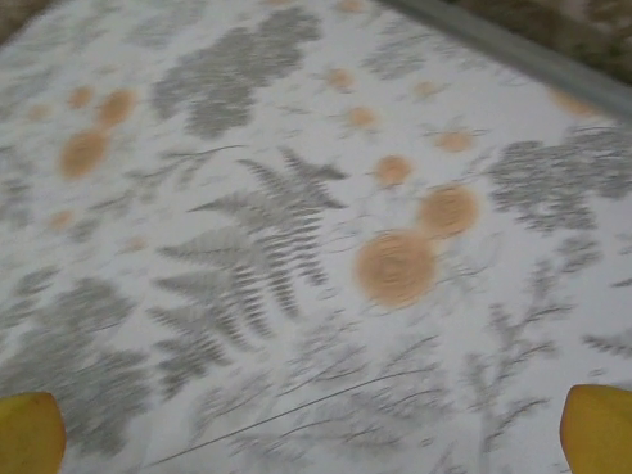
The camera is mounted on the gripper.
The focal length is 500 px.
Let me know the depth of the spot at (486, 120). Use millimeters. 279
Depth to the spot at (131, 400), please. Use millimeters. 267
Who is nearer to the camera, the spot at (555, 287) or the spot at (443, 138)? spot at (555, 287)
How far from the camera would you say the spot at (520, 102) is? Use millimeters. 278
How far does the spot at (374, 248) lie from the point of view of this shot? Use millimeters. 266
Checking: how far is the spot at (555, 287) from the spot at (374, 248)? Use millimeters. 88
